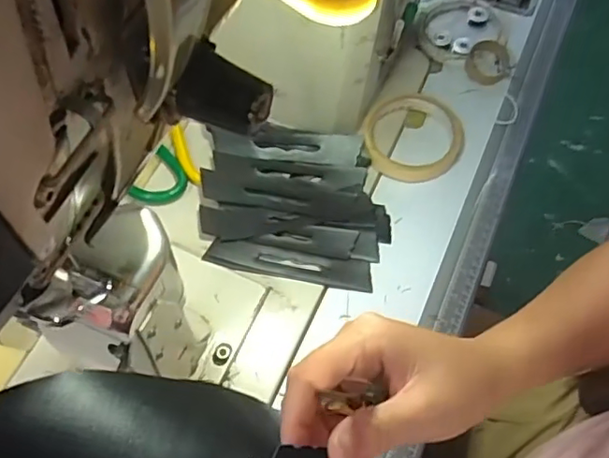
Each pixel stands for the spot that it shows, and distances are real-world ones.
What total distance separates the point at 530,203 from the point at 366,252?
1.014 meters

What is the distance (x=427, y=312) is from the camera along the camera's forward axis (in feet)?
1.539

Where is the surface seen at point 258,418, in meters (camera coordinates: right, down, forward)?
(-0.024, 0.099, 0.304)

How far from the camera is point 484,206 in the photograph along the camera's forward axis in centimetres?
52.5

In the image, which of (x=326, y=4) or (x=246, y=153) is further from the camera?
(x=246, y=153)

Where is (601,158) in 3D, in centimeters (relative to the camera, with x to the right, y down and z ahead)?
(74.9, -17.6, 145.9)

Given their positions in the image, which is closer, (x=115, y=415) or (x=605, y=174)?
(x=115, y=415)

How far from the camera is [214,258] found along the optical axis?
0.480 m

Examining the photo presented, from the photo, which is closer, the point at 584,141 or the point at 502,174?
the point at 502,174

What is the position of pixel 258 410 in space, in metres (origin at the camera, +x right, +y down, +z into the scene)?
(-0.024, 0.096, 0.308)

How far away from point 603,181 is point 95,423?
1.499 meters

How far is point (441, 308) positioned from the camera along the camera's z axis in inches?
18.69

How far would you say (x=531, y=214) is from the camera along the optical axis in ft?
4.467

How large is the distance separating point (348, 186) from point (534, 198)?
102.3 centimetres

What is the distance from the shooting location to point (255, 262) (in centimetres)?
48.5

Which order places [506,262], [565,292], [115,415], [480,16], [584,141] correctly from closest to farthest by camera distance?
[115,415], [565,292], [480,16], [506,262], [584,141]

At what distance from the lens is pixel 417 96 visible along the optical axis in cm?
55.8

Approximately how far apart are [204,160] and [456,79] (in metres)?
0.258

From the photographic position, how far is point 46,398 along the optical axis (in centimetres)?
24.2

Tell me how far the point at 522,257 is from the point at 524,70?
797 millimetres

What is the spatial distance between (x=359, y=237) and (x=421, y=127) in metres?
0.139

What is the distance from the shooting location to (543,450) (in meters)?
0.474

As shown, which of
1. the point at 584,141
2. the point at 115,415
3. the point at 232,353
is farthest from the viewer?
the point at 584,141
